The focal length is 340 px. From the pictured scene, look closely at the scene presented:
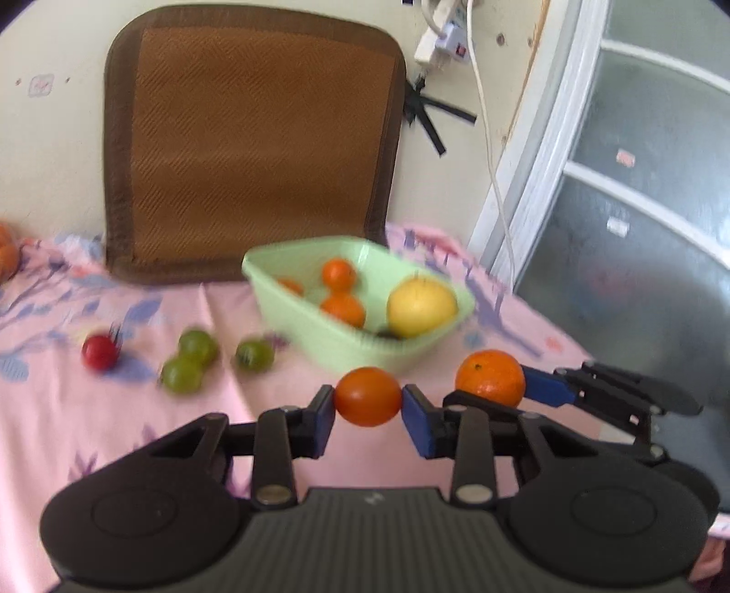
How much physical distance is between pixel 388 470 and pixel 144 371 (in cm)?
18.0

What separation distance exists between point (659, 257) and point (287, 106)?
1.895 feet

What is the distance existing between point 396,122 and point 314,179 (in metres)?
0.15

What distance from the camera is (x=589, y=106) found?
0.43m

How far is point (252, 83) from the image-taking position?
1.010ft

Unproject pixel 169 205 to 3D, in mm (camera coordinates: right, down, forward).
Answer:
(-245, -131, 342)

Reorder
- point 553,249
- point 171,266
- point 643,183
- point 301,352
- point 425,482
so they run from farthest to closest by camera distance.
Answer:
1. point 553,249
2. point 643,183
3. point 171,266
4. point 301,352
5. point 425,482

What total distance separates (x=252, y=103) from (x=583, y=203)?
1.758 feet

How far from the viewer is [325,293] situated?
0.36 metres

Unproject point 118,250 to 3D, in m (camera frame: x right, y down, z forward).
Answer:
(-0.304, -0.075, 0.317)

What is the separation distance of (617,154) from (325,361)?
0.56 metres

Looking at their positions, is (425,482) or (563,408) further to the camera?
(563,408)

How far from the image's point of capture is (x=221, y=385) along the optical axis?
0.21m

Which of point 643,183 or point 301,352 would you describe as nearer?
point 301,352

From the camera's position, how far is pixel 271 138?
359 millimetres

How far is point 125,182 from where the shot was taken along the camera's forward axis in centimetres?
29.5

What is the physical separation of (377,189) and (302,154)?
0.416 feet

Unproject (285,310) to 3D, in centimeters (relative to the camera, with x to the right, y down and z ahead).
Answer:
(-6.7, -0.2, 25.5)

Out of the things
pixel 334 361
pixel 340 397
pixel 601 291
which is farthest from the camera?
pixel 601 291

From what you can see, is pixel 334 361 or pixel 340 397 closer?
pixel 340 397

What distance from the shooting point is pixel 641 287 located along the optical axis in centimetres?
42.3

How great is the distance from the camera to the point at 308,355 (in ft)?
0.88

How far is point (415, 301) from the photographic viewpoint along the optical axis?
0.29 metres
